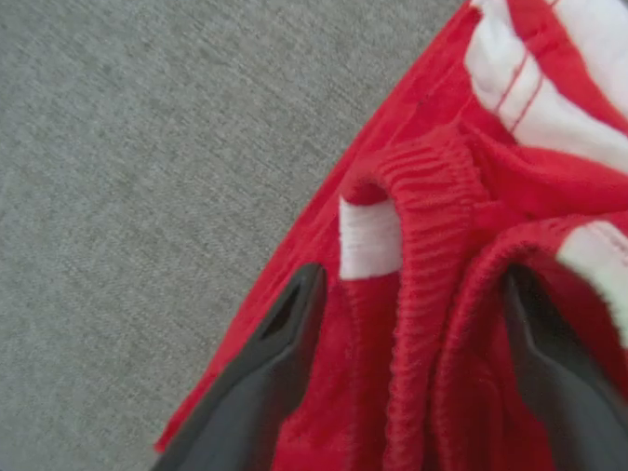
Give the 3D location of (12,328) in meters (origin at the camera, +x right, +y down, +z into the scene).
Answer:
(-0.088, 0.027, 0.157)

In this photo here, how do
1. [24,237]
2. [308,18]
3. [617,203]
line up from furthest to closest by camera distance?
[24,237] → [308,18] → [617,203]

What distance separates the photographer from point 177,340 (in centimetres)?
13.9

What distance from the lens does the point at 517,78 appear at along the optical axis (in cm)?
9.7

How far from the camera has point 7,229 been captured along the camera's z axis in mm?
150

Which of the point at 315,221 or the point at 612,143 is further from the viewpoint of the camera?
the point at 315,221

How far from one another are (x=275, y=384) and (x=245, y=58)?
0.270ft

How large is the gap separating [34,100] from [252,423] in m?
0.11

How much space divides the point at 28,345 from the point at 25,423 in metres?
0.03

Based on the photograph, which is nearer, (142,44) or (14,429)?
(142,44)

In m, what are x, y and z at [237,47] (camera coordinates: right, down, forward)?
(-0.019, -0.048, 0.122)

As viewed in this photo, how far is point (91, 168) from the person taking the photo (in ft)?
0.45

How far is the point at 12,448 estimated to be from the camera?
0.17 meters

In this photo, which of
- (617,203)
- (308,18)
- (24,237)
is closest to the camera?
(617,203)

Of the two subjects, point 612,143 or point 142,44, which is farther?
point 142,44

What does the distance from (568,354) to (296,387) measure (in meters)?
0.05

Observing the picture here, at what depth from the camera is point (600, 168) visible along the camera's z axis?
0.09 m

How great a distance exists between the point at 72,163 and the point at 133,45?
0.120 feet

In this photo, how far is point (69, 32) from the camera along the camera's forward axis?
13.5 centimetres

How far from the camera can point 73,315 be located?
148 mm

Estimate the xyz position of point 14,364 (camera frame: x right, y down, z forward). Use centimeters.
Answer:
(-8.9, 3.9, 15.9)

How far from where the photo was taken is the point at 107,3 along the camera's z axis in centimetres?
13.1

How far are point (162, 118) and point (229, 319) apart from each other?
0.06m
